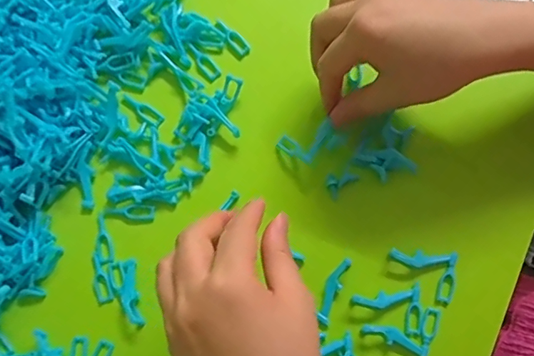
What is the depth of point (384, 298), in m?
0.353
